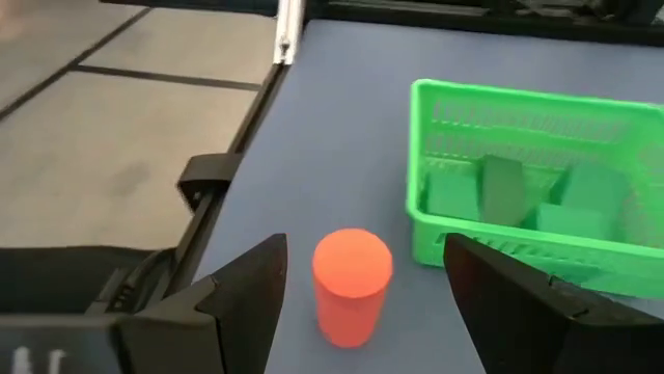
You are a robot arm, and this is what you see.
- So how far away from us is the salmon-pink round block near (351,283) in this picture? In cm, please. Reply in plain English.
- The salmon-pink round block near (351,283) lies at roughly 11.9 cm from the camera.
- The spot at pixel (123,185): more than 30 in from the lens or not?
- Yes.
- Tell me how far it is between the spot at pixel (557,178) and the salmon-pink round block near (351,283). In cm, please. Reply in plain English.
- The vector from the spot at pixel (557,178) to the salmon-pink round block near (351,283) has a length of 18.7 cm.
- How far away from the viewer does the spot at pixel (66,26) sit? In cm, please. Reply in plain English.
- The spot at pixel (66,26) sits 205.8 cm from the camera.
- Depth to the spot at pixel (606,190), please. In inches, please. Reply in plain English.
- The range from the camera to the spot at pixel (606,190) is 7.8 in.
